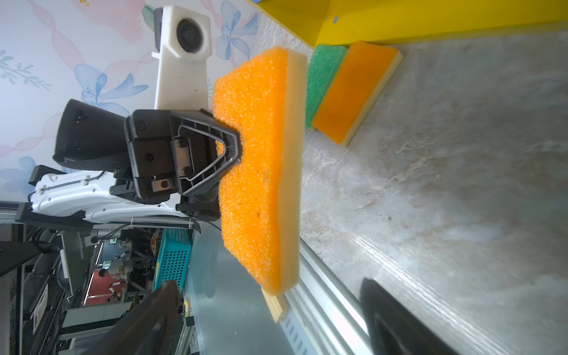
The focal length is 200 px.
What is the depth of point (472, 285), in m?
0.160
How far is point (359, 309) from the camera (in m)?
0.230
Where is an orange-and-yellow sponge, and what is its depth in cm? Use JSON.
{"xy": [369, 63], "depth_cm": 24.2}
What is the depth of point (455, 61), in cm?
19.0
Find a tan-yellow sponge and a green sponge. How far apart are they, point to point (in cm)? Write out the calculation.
Tan-yellow sponge: at (259, 96), depth ~ 10.1 cm
Green sponge: at (328, 56), depth ~ 30.3 cm
Offset across the image ~ 16.6 cm
Depth offset = 30.3 - 10.1 = 20.2 cm
Total distance = sqrt(offset across the image**2 + depth offset**2) = sqrt(16.6**2 + 20.2**2) = 26.1 cm
